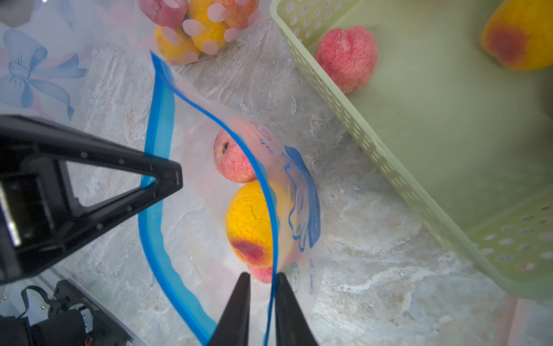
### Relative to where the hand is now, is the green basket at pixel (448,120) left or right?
Right, judging by the image.

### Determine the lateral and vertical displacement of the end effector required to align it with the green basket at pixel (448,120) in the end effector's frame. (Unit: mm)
Shift 199 millimetres to the right and 41 millimetres up.

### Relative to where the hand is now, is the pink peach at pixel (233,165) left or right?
Left, judging by the image.

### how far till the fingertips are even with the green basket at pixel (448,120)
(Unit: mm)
Estimated 151 millimetres.

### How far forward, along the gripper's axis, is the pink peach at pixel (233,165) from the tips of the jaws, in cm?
Roughly 10.4 centimetres.

